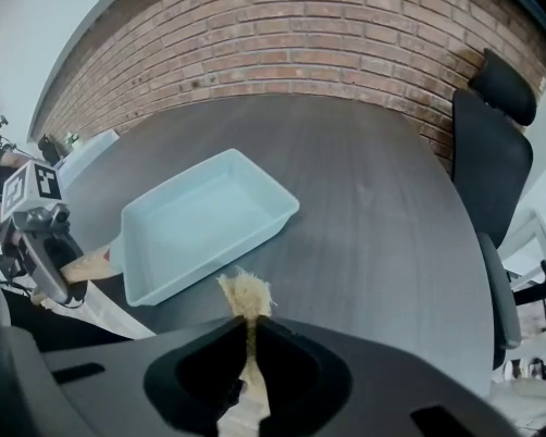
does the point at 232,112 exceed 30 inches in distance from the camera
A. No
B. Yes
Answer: A.
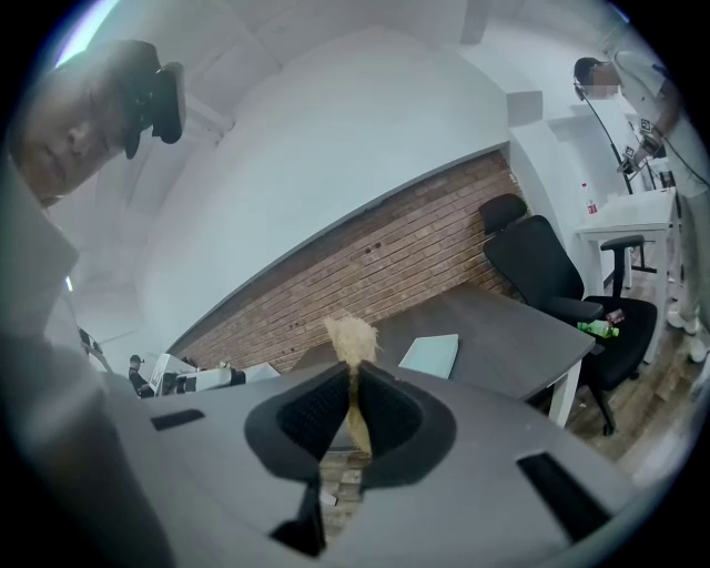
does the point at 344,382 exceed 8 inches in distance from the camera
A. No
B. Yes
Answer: A.
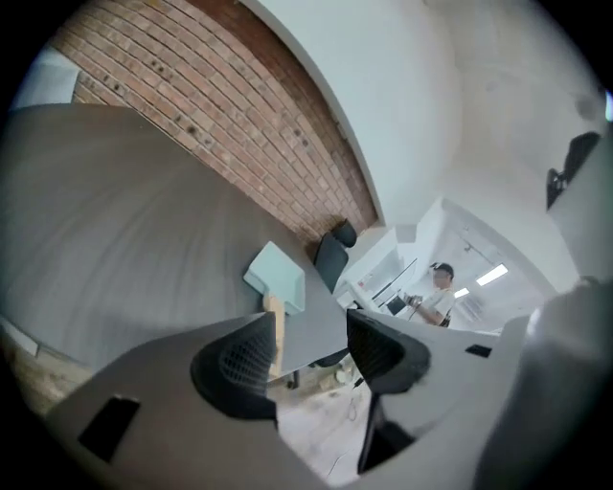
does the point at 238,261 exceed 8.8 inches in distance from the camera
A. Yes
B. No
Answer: A.
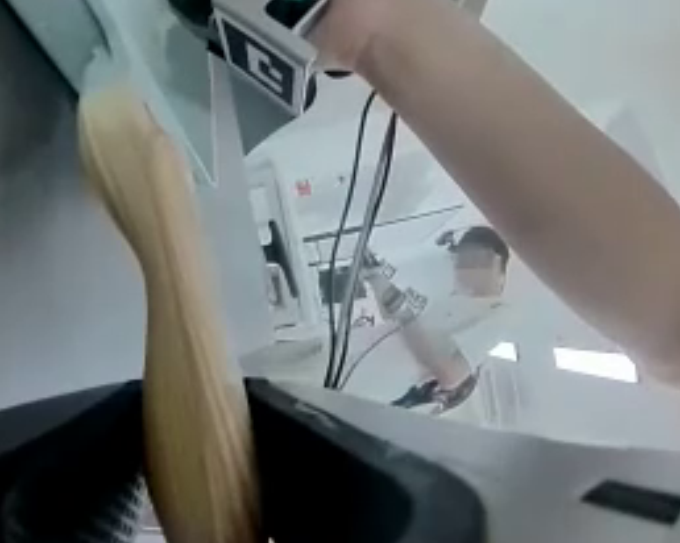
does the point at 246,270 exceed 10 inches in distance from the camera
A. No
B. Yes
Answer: B.
